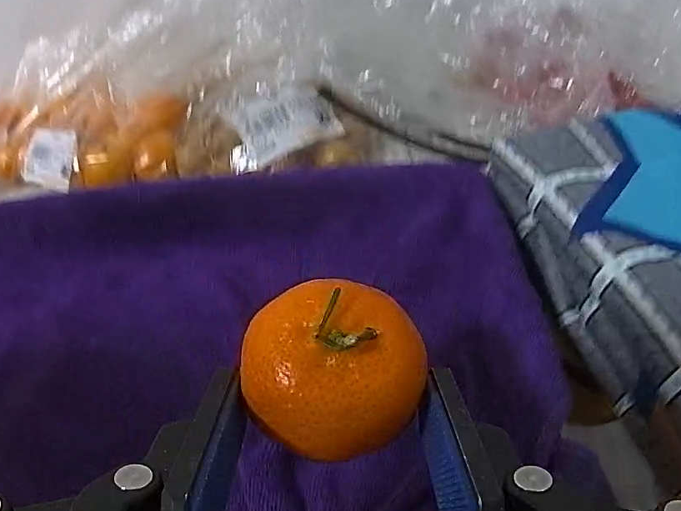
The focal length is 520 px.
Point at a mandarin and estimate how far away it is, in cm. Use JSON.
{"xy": [334, 365], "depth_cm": 10.0}
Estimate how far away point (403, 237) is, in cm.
21.5
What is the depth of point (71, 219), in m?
0.241
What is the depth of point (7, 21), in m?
0.327
